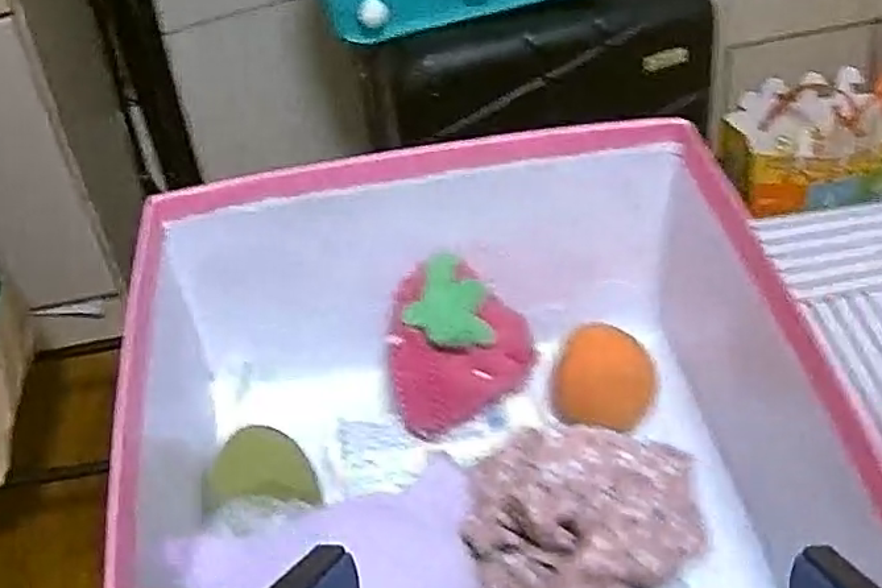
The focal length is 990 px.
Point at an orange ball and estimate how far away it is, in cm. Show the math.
Location: (607, 376)
Edges: (552, 367), (658, 385)
Size in pixels = sqrt((658 - 552)^2 + (385 - 367)^2) = 108 px
Physical size ≈ 4.0 cm
Depth = focal length * physical size / size in pixels = 990 * 4.0 / 108 = 36.7 cm
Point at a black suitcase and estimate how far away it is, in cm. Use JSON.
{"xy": [541, 63], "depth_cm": 88.9}
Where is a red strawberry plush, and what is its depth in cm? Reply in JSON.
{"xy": [455, 347], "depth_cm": 34.8}
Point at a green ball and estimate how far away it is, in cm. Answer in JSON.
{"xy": [260, 475], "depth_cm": 33.2}
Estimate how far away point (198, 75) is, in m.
0.98
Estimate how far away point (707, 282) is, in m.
0.35
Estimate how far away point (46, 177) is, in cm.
110.4
